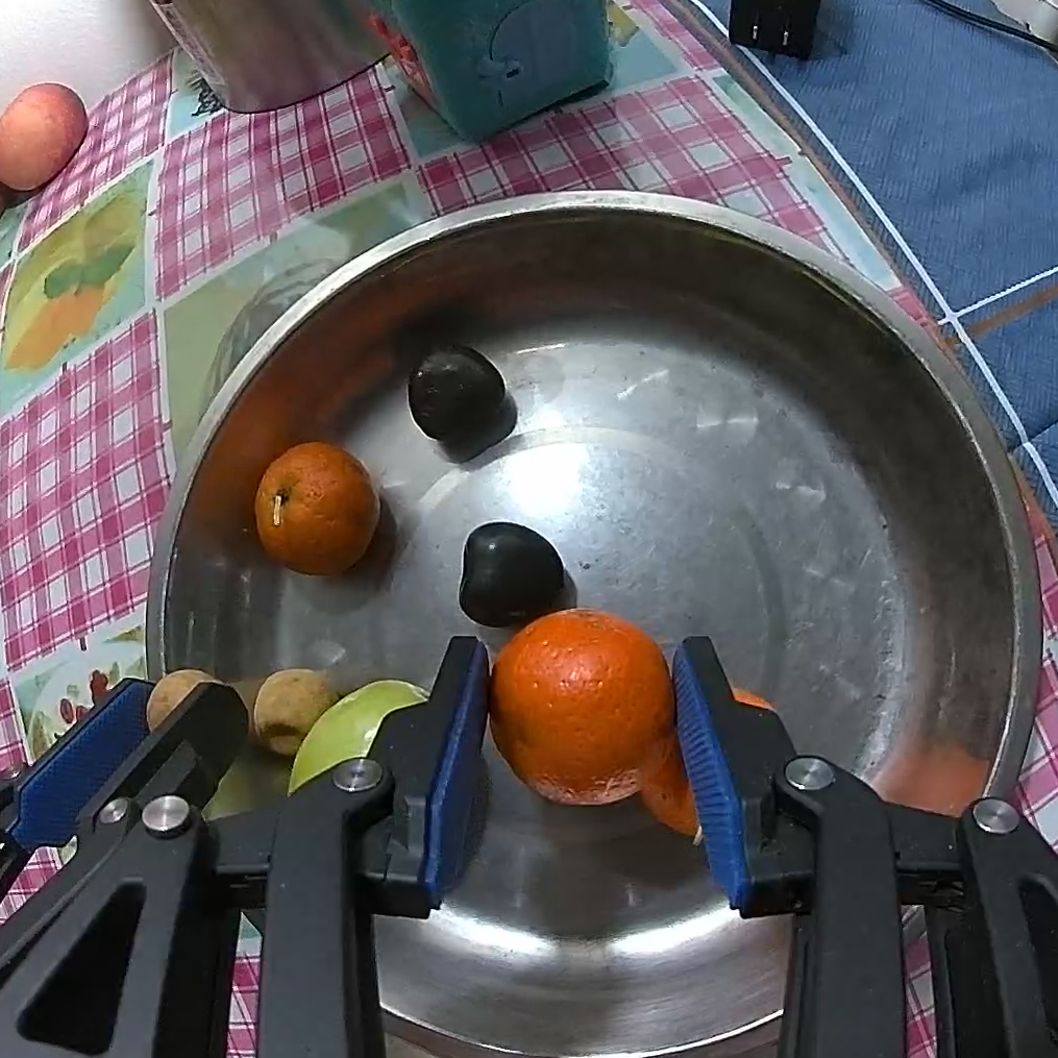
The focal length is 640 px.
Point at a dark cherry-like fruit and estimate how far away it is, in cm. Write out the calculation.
Position in the image: (510, 567)
Endpoints: (507, 626), (518, 524)
Size in pixels = √((518 - 507)² + (626 - 524)²) = 103 px
Physical size ≈ 2.6 cm
Depth = focal length × physical size / size in pixels = 640 × 2.6 / 103 = 16.2 cm
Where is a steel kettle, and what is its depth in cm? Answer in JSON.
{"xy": [254, 31], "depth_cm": 20.3}
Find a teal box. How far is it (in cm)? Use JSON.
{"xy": [486, 2], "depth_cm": 15.7}
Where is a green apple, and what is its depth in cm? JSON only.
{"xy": [347, 728], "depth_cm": 13.7}
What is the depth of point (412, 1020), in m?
0.113
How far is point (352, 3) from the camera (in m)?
0.213
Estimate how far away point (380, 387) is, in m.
0.186
